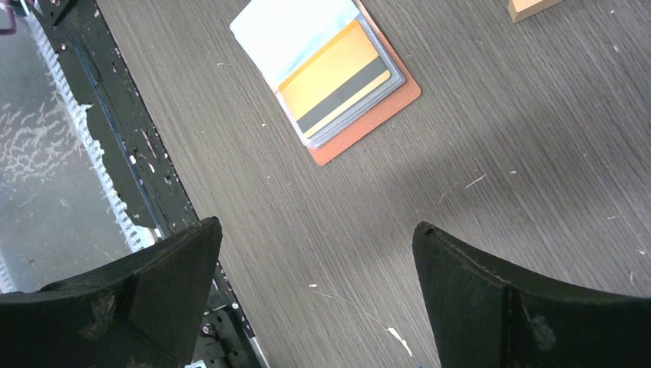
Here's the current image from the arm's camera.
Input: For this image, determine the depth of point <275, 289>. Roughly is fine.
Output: Point <275, 289> appears at a camera distance of 33 cm.
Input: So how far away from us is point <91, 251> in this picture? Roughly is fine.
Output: The z-distance from the camera to point <91, 251> is 46 cm.
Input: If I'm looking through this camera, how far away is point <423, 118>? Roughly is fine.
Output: From the viewpoint of this photo, point <423, 118> is 25 cm away.
